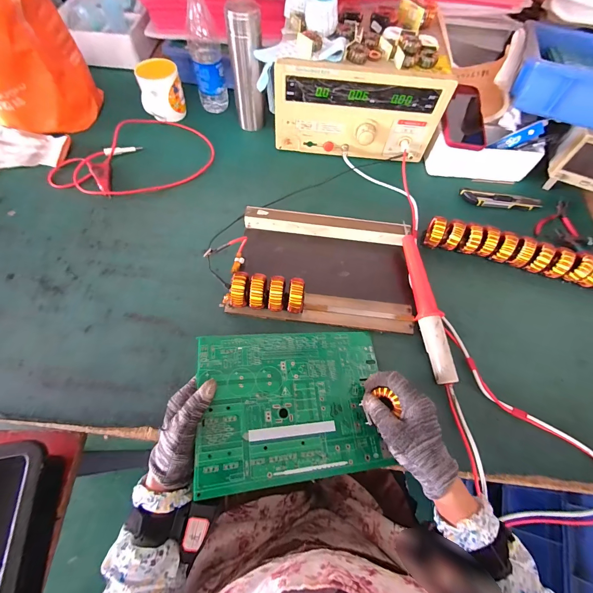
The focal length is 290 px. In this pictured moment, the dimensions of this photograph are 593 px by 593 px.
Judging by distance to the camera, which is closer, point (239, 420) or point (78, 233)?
point (239, 420)

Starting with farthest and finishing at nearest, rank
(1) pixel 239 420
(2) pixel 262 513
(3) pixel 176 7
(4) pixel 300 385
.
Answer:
1. (3) pixel 176 7
2. (2) pixel 262 513
3. (4) pixel 300 385
4. (1) pixel 239 420

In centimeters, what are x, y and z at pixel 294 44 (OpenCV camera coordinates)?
(-0.3, -43.9, 50.5)

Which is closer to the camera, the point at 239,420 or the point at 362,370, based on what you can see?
the point at 239,420

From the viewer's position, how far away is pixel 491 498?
821mm

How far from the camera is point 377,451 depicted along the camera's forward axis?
378mm

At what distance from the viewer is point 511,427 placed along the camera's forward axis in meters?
0.408

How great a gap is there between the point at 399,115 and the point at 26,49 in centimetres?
65.9

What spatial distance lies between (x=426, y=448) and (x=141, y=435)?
0.349 metres

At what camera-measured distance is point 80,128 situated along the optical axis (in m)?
0.639

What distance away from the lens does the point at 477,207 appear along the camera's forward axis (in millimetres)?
596

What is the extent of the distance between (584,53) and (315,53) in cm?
57.8

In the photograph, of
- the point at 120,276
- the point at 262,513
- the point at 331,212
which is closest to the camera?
the point at 262,513

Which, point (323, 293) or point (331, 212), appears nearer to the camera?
point (323, 293)

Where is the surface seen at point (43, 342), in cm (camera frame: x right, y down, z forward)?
(-37.2, 6.7, 42.6)

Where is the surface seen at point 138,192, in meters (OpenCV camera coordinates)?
(-0.307, -0.203, 0.564)

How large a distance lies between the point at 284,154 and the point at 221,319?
15.79 inches

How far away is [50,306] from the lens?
0.451m

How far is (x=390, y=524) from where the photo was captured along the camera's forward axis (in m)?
0.432

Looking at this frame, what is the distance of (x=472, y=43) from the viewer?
2.204 feet

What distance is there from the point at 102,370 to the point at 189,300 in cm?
15.4

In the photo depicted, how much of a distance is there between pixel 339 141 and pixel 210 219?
31.1 centimetres

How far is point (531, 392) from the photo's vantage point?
1.488ft
